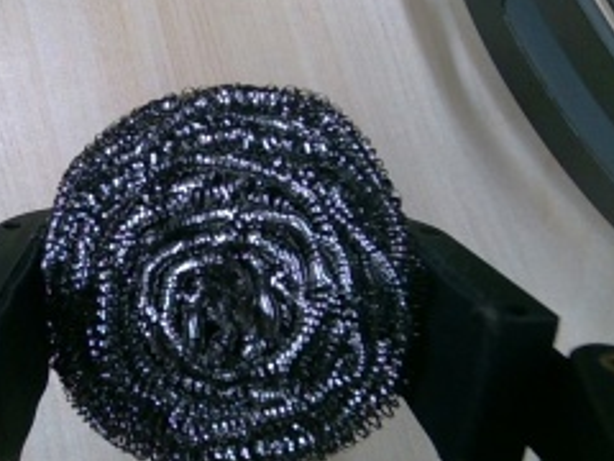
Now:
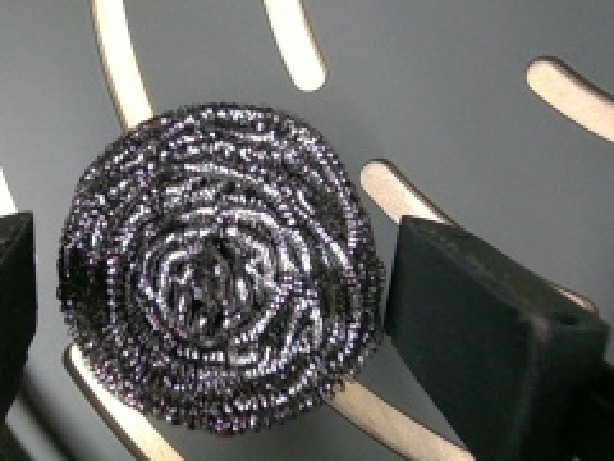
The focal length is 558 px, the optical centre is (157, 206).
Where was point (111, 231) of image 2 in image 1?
moved
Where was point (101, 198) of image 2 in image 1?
moved
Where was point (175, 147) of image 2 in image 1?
moved
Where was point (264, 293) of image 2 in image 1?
moved
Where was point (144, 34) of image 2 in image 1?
out of view
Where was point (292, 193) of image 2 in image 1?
moved
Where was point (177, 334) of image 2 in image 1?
moved
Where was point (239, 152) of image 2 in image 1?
moved
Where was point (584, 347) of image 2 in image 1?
on the gripper
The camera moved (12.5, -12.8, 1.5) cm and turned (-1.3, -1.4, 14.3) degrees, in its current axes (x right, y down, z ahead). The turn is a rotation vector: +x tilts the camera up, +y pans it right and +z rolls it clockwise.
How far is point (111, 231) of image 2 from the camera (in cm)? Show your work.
In image 1: it moved, so can't triangulate
Depth ≈ 8.5 cm
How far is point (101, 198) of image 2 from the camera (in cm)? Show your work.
In image 1: it moved, so can't triangulate
Depth ≈ 8.6 cm
